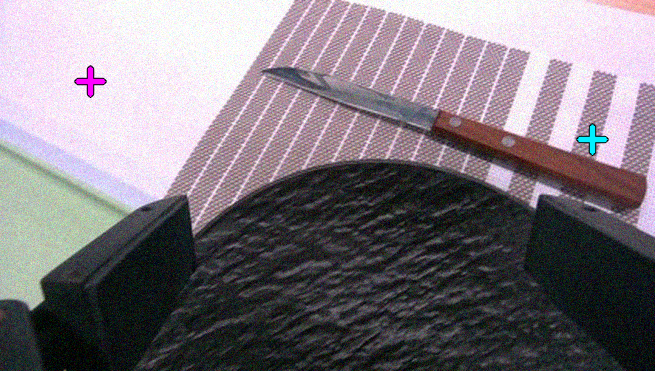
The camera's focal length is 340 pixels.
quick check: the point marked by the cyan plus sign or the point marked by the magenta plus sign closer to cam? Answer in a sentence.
Measured from the camera, the closer of the point marked by the cyan plus sign and the point marked by the magenta plus sign is the point marked by the cyan plus sign.
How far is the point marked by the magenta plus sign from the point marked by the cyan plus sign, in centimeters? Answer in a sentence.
The 3D distance between the point marked by the magenta plus sign and the point marked by the cyan plus sign comes to 30.0 cm.
